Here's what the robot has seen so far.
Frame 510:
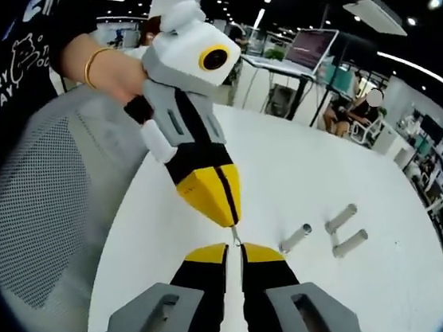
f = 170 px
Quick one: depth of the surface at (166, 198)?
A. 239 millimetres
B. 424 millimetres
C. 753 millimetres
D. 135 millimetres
A
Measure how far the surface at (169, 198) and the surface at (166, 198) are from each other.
5 millimetres
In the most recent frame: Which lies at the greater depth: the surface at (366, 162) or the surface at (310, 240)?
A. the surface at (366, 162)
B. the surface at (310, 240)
A
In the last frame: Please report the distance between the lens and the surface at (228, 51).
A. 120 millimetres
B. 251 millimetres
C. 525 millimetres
A
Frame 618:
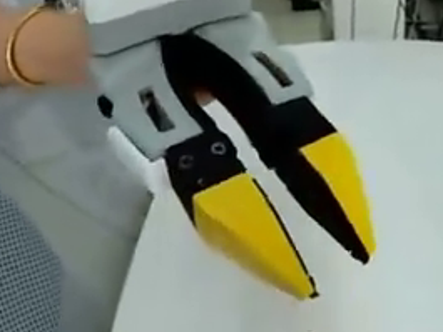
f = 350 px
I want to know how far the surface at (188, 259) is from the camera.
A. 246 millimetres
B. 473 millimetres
A
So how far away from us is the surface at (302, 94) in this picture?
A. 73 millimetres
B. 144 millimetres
B
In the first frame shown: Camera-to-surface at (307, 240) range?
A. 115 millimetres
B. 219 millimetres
B
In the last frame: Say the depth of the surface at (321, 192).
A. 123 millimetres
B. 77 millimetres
A
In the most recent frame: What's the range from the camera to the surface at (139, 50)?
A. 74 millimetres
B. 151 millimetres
B
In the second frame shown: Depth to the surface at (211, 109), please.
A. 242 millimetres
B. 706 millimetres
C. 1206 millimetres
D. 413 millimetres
D
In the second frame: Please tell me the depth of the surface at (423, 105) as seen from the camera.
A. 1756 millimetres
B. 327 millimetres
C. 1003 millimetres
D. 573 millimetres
B
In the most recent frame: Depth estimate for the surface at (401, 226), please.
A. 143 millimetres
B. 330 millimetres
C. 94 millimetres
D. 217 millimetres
D
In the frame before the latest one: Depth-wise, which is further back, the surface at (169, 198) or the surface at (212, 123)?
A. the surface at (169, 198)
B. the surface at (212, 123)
A
